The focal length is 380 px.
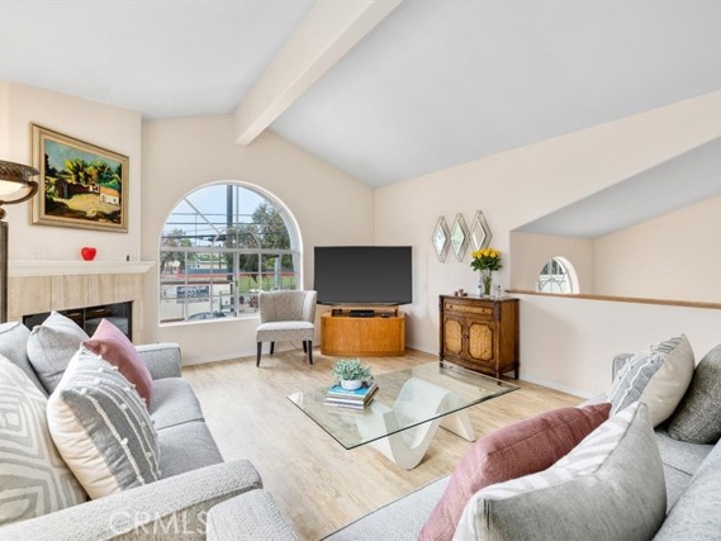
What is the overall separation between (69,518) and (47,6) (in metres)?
2.73

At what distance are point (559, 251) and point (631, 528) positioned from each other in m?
4.53

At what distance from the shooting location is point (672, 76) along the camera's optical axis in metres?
2.49

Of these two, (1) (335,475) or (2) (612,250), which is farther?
(2) (612,250)

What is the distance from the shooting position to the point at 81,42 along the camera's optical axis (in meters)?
2.63

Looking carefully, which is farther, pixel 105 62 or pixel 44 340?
pixel 105 62

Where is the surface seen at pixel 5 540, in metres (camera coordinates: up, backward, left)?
(-0.53, -0.76, 0.69)

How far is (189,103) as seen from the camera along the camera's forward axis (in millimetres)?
3995

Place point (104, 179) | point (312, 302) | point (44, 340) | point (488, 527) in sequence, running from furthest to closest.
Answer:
point (312, 302), point (104, 179), point (44, 340), point (488, 527)

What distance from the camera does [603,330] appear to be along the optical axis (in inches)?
128

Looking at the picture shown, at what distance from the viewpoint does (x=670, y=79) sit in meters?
2.51

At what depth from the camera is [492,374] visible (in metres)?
3.70

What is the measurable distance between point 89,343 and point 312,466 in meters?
1.34

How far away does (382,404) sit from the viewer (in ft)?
7.48

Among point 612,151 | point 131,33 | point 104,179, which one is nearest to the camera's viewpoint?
point 131,33

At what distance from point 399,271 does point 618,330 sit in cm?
250

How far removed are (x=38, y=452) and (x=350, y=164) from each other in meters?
4.70

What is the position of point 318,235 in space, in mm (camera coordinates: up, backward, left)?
(488, -5287, 574)

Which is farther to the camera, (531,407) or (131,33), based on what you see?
(531,407)

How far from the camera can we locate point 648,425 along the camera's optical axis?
815 millimetres

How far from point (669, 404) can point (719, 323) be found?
5.82ft

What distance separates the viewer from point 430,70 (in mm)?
3057

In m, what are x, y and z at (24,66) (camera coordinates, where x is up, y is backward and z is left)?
(1.49, -2.85, 2.45)
